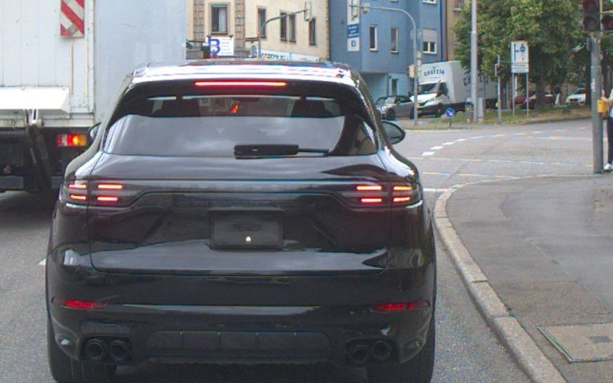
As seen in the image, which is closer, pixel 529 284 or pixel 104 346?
pixel 104 346

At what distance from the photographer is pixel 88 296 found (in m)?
5.69

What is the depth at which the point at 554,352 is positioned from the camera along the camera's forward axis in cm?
710

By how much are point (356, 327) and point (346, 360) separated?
0.50 ft

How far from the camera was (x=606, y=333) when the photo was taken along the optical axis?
7334 mm

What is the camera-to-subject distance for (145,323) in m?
5.56

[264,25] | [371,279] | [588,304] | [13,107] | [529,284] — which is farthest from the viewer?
[264,25]

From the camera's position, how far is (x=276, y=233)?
5.61m

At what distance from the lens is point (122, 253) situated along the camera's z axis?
5.57 m

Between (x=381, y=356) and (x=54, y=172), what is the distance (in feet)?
25.7

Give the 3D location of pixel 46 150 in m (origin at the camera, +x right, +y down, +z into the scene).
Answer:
(-2.75, -0.40, 12.70)

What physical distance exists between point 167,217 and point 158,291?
0.33 meters

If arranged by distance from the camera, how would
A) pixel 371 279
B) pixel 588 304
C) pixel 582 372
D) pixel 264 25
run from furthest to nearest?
pixel 264 25 → pixel 588 304 → pixel 582 372 → pixel 371 279

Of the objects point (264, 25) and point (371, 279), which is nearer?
point (371, 279)

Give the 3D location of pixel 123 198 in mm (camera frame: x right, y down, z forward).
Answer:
(-849, 34, 5601)

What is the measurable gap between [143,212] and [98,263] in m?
0.34

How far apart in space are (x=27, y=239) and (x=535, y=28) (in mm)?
53876

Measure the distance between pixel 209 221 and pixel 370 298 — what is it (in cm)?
80

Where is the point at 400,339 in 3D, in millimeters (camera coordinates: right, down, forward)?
(422, 639, 5660)

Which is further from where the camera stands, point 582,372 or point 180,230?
point 582,372

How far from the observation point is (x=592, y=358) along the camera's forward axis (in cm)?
681

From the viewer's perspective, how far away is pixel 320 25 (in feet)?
255

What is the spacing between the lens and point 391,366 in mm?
5759
